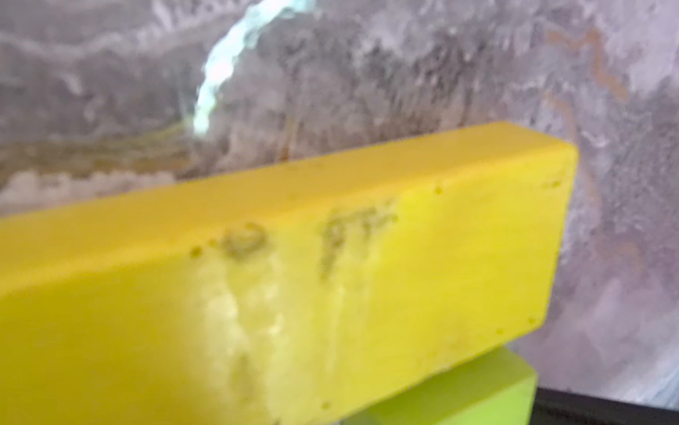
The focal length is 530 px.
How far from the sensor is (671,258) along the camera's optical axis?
0.135m

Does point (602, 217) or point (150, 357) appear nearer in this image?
point (150, 357)

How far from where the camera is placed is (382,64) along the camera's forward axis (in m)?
0.070

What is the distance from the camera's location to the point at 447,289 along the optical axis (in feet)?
0.225

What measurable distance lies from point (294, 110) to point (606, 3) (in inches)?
2.31

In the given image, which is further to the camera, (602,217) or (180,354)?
(602,217)

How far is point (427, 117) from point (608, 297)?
0.076 metres

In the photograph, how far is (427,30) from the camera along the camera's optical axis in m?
0.072

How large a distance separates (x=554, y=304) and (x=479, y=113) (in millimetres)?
50

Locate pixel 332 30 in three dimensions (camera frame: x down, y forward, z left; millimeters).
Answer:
(-20, 64, 1)

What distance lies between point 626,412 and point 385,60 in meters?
0.077

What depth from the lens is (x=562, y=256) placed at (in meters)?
0.108

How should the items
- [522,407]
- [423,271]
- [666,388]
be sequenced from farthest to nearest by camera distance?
[666,388]
[522,407]
[423,271]

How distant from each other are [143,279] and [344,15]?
0.038 m

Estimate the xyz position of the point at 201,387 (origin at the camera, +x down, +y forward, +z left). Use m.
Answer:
(0.017, 0.053, 0.014)

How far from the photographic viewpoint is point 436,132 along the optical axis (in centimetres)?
7.8

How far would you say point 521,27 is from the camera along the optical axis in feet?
0.265

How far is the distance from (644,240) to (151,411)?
11.6 cm

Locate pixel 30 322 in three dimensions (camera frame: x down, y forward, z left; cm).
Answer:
(0.8, 4.2, 2.5)

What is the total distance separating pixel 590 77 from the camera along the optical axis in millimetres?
93

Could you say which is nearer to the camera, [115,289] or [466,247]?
[115,289]

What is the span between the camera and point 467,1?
73mm

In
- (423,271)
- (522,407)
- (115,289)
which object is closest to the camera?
(115,289)
